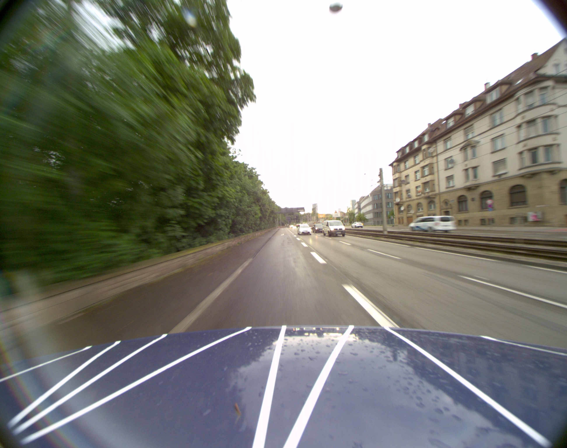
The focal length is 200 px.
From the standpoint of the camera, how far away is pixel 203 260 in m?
8.59

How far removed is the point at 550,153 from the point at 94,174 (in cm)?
3767

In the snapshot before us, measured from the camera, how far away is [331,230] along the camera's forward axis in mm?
24139

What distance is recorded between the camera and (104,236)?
424 centimetres

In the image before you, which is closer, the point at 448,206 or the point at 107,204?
the point at 107,204

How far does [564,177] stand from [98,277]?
39570 millimetres

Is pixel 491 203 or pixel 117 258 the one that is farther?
pixel 491 203

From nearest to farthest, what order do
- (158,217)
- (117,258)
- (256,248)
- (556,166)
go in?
(117,258) < (158,217) < (256,248) < (556,166)

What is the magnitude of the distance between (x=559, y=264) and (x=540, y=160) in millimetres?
25795

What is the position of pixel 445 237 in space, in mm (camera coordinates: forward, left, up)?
(15823, -12804, -912)

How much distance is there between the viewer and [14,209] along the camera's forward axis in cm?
237

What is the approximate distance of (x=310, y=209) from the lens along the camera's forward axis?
73.7 m

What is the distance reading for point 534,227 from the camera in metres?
22.4

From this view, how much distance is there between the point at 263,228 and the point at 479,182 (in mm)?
34651

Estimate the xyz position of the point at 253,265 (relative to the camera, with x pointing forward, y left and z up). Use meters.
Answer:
(8.55, 1.34, -1.68)

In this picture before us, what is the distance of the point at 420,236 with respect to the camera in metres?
18.4

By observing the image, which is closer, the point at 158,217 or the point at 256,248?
the point at 158,217

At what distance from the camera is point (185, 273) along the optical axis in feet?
22.3

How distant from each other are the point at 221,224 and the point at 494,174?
1412 inches

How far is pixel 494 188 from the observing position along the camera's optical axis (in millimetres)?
26733

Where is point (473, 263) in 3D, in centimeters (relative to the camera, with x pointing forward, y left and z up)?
(742, -704, -140)

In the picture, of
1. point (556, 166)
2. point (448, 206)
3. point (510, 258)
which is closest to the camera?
point (510, 258)

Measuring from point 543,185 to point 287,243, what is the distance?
1145 inches
